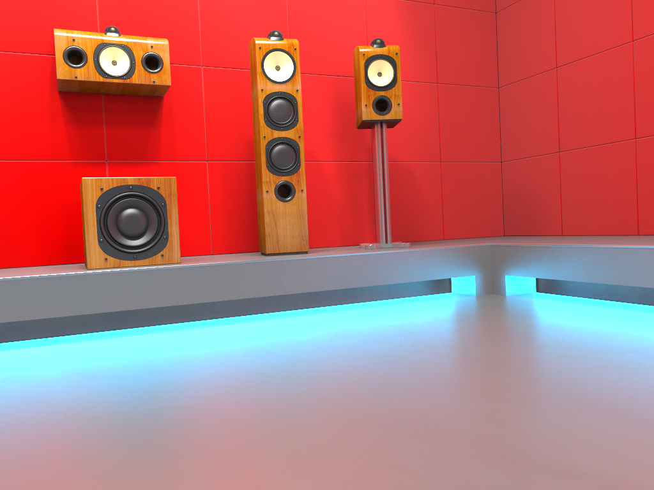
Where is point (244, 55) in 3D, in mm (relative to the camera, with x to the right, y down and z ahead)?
(-450, -1031, 3084)

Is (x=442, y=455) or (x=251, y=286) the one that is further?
(x=251, y=286)

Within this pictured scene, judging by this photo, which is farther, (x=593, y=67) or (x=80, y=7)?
(x=593, y=67)

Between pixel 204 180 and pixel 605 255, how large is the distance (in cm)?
195

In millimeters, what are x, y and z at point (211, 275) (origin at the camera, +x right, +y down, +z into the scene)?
(-454, 122, 2230)

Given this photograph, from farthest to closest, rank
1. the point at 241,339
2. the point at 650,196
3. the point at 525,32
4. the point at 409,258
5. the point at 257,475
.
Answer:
the point at 525,32 → the point at 650,196 → the point at 409,258 → the point at 241,339 → the point at 257,475

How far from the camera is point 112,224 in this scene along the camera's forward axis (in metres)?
2.25

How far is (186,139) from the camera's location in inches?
117

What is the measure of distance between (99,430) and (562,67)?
320 centimetres

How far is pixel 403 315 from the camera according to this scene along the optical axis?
2295 millimetres

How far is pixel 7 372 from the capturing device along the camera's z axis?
63.9 inches

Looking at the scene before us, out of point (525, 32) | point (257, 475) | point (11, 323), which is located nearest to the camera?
point (257, 475)

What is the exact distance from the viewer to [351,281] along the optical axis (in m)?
2.49

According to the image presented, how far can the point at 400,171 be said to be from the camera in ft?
11.5

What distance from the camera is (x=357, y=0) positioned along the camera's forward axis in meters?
3.37

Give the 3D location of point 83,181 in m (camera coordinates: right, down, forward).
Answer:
(-0.94, -0.25, 2.20)

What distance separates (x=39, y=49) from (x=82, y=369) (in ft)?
5.86

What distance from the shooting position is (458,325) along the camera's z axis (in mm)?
2031

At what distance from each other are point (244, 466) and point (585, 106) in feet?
9.88

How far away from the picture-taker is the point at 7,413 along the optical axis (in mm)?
1241

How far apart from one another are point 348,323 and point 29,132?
1.77 m

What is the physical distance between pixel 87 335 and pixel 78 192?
875mm

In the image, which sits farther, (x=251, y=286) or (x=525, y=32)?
(x=525, y=32)
